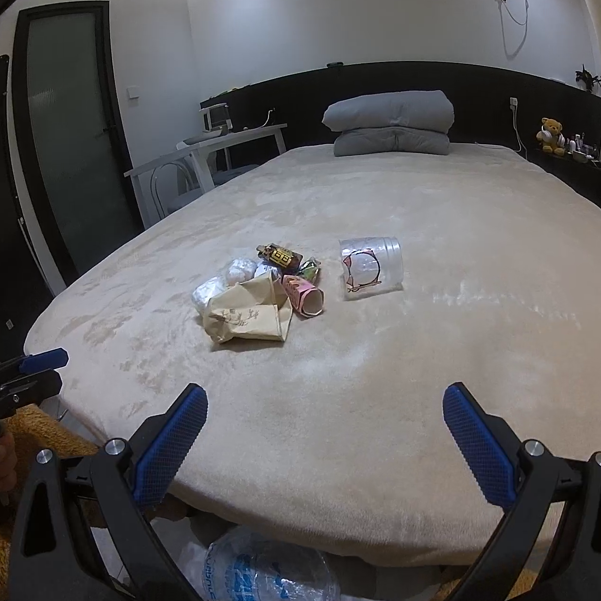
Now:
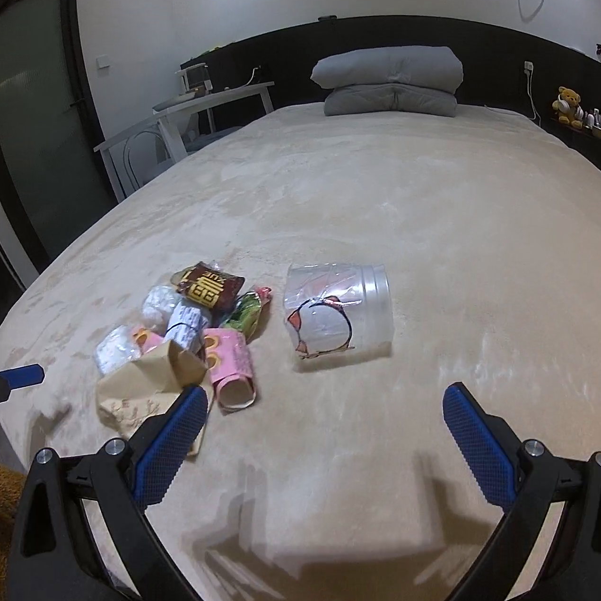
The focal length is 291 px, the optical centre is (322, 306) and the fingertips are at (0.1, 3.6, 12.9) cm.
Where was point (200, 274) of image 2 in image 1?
[276, 247]
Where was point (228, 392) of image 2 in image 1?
[308, 300]
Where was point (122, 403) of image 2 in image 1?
[230, 310]
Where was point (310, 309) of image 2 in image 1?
[356, 255]
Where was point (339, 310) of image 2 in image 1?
[373, 256]
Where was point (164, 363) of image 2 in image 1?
[268, 282]
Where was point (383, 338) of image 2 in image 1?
[397, 277]
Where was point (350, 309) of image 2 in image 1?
[379, 256]
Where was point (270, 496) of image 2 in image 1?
[337, 360]
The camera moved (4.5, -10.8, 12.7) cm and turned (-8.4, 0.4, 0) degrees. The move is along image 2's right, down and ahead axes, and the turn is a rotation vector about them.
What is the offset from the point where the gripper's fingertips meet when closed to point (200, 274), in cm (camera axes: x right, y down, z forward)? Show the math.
In image 1: (276, 247)
Lens distortion: small
Without the rotation = (276, 247) rotated by (8.4, -0.4, 0) degrees = (272, 201)
Disparity in y = 201 - 274 = -73 px
Pixels from centre = 201 - 306 = -105 px
Depth = (focal length * move down - pixels from centre * move ahead) / disparity = (291 * (-10.8) - (-105) * 12.7) / (-73) = (-3142.8 - (-1333.5)) / (-73) = -1809.3 / (-73) = 24.8 cm
Right of the camera ≈ -11.1 cm
Down from the camera ≈ -3.0 cm
Offset = (right, down, depth) - fingertips = (-11.1, -3.0, 24.8) - (0.1, 3.6, 12.9) = (-11.2, -6.6, 11.9) cm
Between the fingers? no
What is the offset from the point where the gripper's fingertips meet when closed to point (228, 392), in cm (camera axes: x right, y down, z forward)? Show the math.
In image 1: (308, 300)
Lens distortion: small
Without the rotation = (308, 300) rotated by (8.4, -0.4, 0) degrees = (306, 257)
Disparity in y = 257 - 392 = -135 px
Pixels from centre = 257 - 306 = -49 px
Depth = (focal length * move down - pixels from centre * move ahead) / disparity = (291 * (-10.8) - (-49) * 12.7) / (-135) = (-3142.8 - (-622.3)) / (-135) = -2520.5 / (-135) = 18.7 cm
Right of the camera ≈ -6.5 cm
Down from the camera ≈ 5.9 cm
Offset = (right, down, depth) - fingertips = (-6.5, 5.9, 18.7) - (0.1, 3.6, 12.9) = (-6.6, 2.3, 5.8) cm
Between the fingers? no
